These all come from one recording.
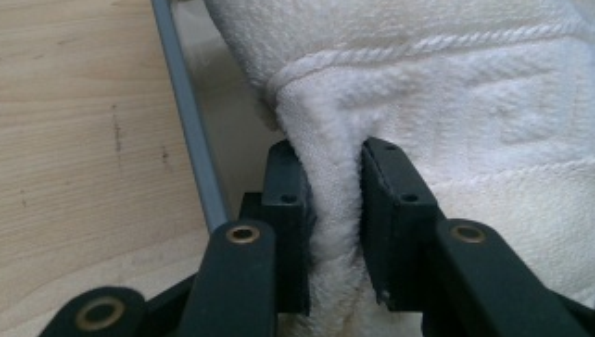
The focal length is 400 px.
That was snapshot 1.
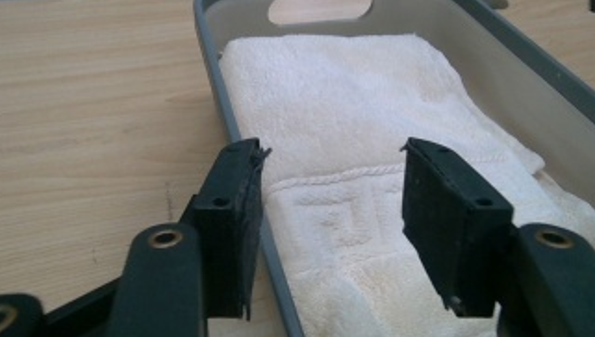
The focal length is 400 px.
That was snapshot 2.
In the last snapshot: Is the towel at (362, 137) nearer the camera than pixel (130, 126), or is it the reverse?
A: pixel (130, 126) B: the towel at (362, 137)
B
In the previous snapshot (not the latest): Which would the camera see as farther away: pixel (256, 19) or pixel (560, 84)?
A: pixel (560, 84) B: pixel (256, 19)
A
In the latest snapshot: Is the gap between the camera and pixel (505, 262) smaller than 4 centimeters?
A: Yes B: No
B
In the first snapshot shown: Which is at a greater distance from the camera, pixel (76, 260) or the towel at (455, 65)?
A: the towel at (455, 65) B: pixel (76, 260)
B
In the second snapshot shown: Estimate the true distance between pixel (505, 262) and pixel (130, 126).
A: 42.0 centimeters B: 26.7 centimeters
B
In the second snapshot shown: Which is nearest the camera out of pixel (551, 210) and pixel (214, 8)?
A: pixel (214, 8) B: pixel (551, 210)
B
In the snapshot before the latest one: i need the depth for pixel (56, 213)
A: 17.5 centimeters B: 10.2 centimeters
A
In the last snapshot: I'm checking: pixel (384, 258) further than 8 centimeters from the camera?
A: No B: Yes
B
